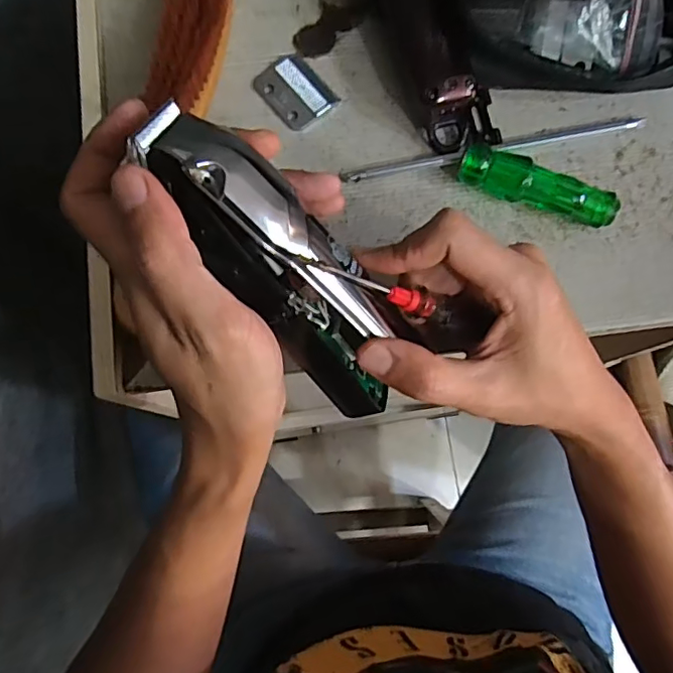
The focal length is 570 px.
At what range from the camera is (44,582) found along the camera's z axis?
2.077 feet

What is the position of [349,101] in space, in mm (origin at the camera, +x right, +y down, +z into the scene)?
(8, -149, 360)

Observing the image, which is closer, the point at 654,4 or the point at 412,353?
the point at 412,353

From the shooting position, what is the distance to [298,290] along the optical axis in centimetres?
25.3

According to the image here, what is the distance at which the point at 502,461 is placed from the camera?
2.269 feet

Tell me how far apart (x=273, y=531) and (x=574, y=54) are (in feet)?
1.655

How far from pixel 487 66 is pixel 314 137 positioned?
4.34 inches

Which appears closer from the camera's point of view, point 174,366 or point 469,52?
point 174,366

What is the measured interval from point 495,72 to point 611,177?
9.5 centimetres

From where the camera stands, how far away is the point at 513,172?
32.8 cm

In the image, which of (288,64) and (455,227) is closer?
(455,227)

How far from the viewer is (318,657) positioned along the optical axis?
0.371m

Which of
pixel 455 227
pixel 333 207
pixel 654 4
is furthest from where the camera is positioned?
pixel 654 4

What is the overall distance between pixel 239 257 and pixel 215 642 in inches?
9.32

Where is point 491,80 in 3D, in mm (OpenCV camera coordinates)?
(93, -155, 345)

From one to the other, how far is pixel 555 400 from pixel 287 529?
1.372 feet

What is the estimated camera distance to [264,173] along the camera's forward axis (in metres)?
0.227

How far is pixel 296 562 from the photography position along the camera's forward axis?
0.584 m

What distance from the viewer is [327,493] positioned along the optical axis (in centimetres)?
117.6

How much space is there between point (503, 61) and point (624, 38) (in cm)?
6.6

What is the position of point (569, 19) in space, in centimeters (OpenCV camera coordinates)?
(13.5, -18.4, 33.1)

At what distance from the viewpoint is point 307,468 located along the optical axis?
1.176 metres

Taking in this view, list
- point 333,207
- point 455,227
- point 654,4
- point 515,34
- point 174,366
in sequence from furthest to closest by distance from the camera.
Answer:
point 515,34
point 654,4
point 333,207
point 455,227
point 174,366
